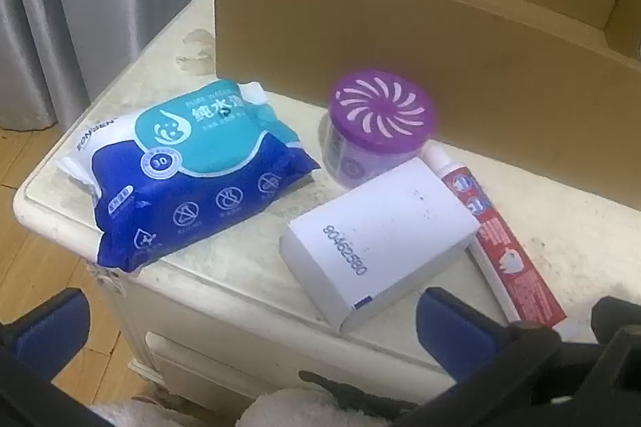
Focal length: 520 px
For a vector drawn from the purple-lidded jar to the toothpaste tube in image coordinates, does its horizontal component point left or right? right
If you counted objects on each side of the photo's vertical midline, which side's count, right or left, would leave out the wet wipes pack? right
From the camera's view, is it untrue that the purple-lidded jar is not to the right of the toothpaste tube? no
